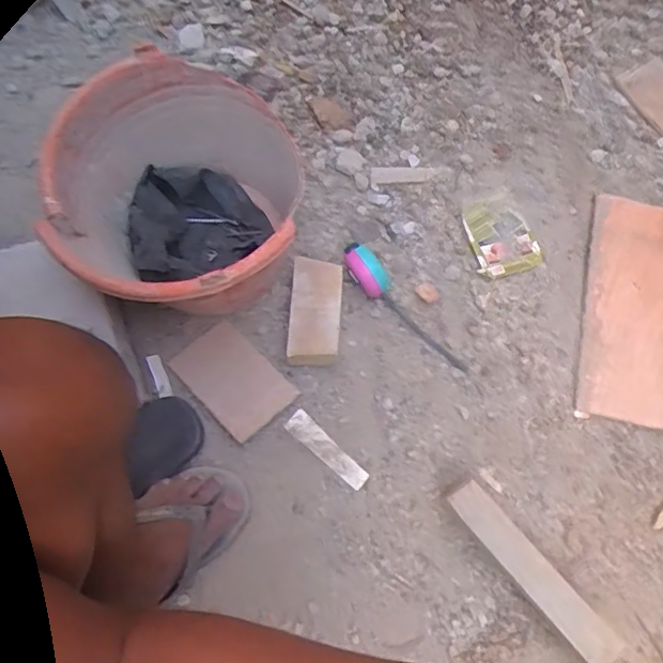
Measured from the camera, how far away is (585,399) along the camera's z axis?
0.732m

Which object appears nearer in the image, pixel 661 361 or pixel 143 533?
pixel 143 533

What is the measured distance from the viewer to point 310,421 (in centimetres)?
72.3

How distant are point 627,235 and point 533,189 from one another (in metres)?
0.131

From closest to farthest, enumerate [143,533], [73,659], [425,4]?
[73,659] < [143,533] < [425,4]

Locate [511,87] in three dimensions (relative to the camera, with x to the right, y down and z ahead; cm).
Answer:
(25.7, -34.9, 88.5)

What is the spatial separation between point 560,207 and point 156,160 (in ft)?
1.668

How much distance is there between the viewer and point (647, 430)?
2.390 feet

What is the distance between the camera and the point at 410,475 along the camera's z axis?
71.2 cm

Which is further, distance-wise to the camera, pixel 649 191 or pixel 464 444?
pixel 649 191

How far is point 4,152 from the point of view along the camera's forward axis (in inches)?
33.68

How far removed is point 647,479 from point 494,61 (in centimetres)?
61.7

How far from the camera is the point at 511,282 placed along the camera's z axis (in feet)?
2.565

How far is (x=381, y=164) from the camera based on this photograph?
859 millimetres

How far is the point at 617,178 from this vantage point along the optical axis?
83.1cm

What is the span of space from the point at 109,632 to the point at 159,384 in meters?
0.444

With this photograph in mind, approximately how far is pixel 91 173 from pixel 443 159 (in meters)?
0.455

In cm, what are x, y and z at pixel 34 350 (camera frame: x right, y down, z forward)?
(-14.3, 0.9, 29.8)

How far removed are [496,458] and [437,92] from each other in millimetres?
510

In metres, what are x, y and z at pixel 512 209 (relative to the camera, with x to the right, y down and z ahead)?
(0.238, -0.160, 0.813)

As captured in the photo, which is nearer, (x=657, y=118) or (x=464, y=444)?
(x=464, y=444)

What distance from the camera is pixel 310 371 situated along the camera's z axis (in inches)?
29.43

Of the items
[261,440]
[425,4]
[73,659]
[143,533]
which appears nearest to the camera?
[73,659]
